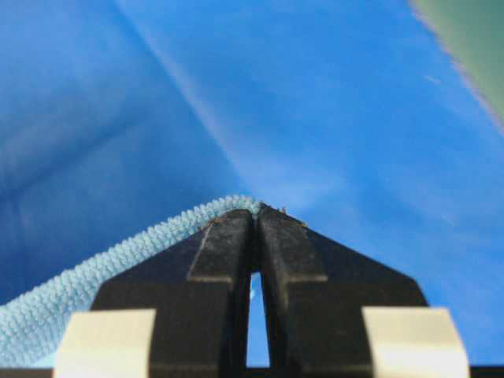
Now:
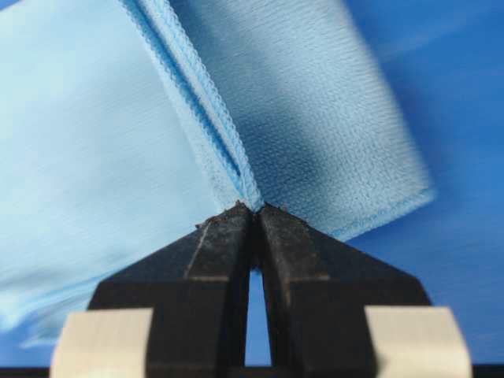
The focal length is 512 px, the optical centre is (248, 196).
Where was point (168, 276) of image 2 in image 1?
on the gripper
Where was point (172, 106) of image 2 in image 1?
out of view
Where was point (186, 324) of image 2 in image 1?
on the gripper
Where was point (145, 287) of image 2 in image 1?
on the gripper
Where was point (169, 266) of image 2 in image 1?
on the gripper
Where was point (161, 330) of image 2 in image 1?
on the gripper
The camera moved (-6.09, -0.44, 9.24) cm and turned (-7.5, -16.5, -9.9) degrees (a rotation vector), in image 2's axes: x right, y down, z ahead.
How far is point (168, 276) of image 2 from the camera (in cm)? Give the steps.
Same point in image 1: it moves with the camera, so can't triangulate
Depth ≈ 9.0 cm
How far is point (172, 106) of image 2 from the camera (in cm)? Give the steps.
Same point in image 1: out of view, so can't triangulate
Depth ≈ 19.7 cm
